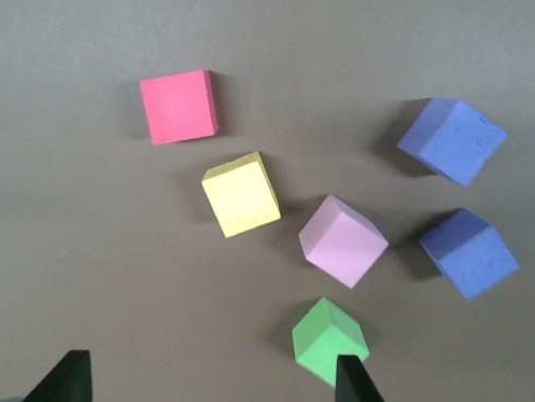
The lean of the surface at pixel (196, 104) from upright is 88 deg.
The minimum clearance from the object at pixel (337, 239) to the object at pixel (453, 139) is 7.4 cm.
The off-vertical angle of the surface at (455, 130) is 90 deg.
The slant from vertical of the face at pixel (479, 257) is 89 deg.
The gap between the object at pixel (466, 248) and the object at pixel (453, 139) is 4.9 cm.
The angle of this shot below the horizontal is 74 deg.
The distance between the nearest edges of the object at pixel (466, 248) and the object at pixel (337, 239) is 5.7 cm.
